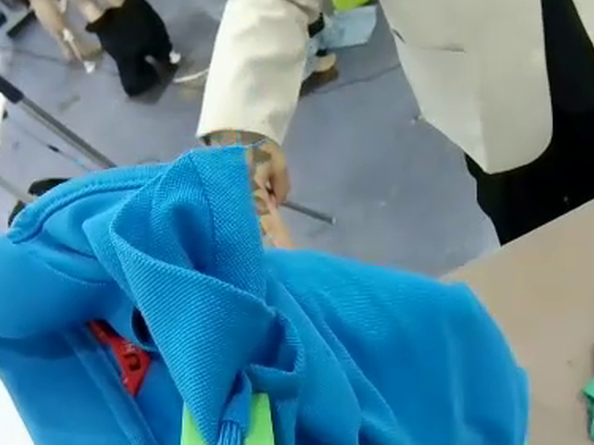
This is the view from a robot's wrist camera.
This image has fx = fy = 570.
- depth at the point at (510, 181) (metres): 0.9
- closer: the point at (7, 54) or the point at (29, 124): point at (29, 124)
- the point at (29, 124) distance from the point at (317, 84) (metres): 2.1
